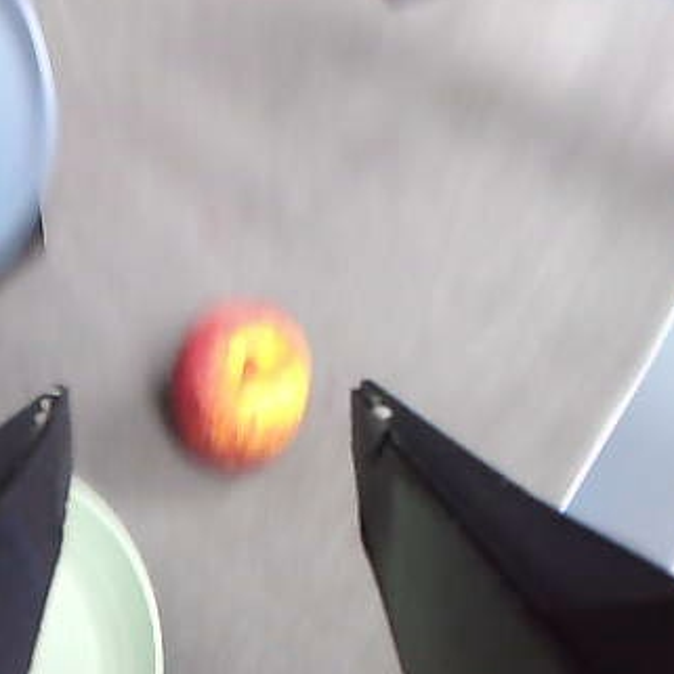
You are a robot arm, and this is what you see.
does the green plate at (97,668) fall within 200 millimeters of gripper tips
no
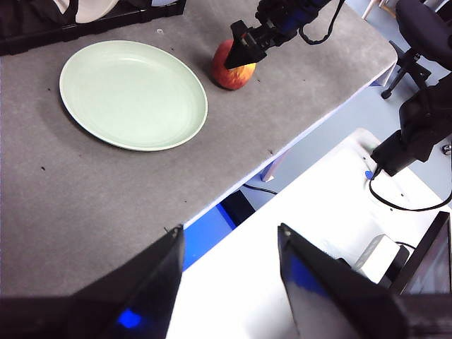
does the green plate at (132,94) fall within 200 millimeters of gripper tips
no
